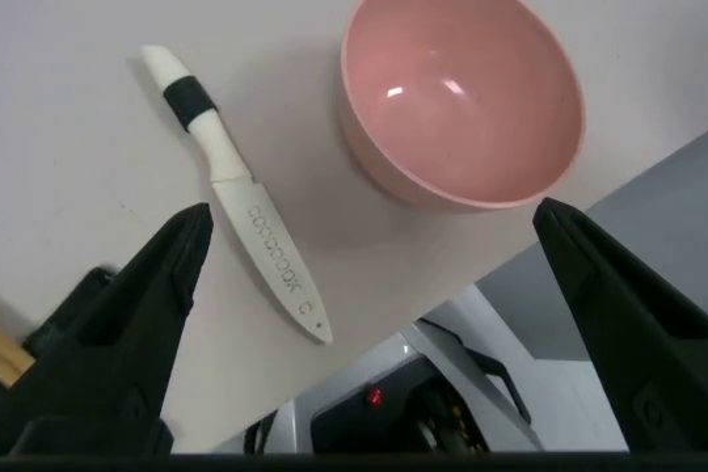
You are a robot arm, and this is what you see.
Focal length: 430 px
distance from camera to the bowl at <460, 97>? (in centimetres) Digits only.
30.7

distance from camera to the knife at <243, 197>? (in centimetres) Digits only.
26.5

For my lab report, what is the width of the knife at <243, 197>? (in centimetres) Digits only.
2.7

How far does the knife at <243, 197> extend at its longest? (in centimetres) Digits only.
20.7

